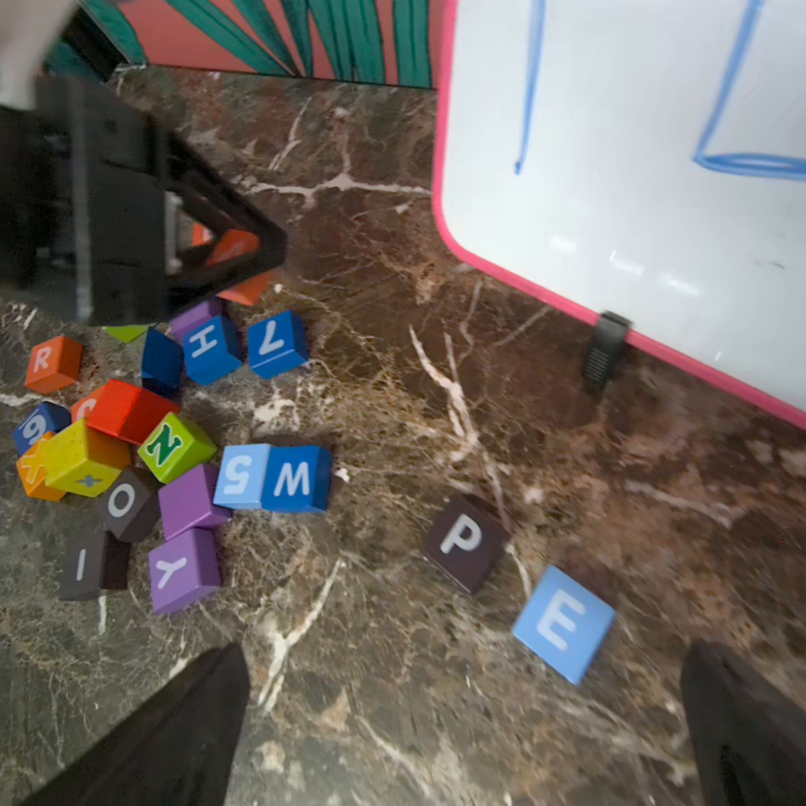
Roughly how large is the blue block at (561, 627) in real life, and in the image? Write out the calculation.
True size ≈ 3.0 cm
Edge pixels: (541, 656), (588, 591)
Size in pixels = √((588 − 541)² + (656 − 591)²) = 80 px
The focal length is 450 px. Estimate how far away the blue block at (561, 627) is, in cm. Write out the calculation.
Depth = focal length × true size ÷ size in pixels = 450 × 3.0 ÷ 80 = 16.9 cm
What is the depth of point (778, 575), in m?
0.17
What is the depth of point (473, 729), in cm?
18.6
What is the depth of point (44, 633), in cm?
25.8
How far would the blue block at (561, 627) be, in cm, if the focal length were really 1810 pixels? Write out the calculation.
Depth = focal length × true size ÷ size in pixels = 1810 × 3.0 ÷ 80 = 67.9 cm
